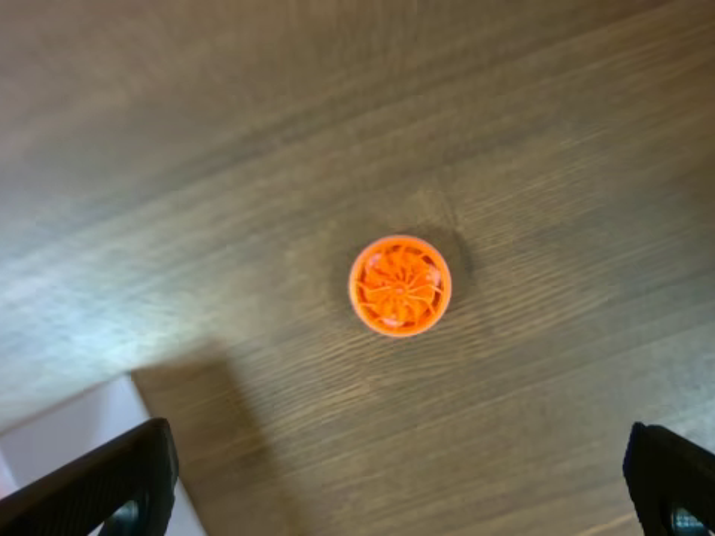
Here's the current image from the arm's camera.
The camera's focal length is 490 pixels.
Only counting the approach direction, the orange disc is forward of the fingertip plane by 0.150 m.
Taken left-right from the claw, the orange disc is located 0.008 m left.
